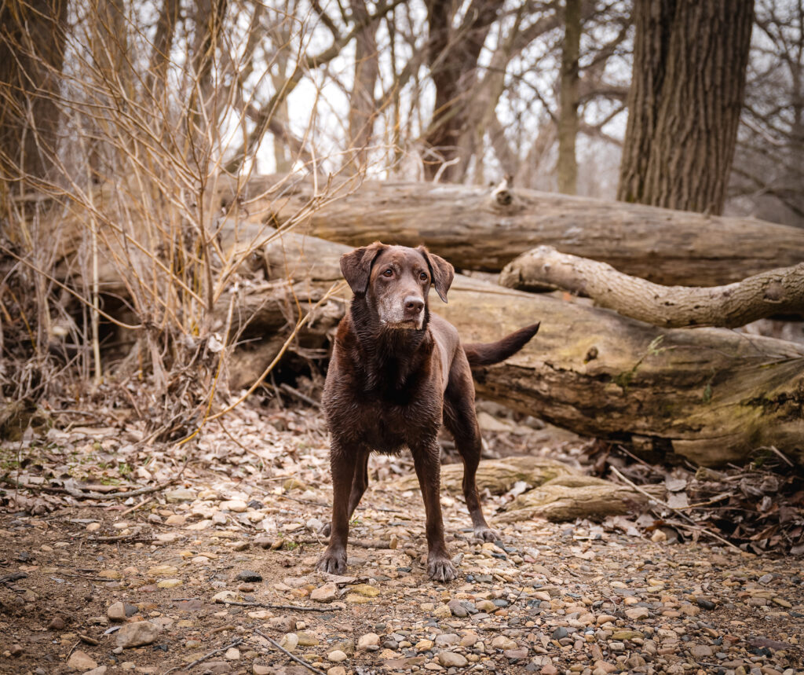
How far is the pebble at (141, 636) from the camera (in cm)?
228.3
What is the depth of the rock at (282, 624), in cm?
252.5
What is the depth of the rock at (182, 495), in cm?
387.3
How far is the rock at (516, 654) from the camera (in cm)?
242.6
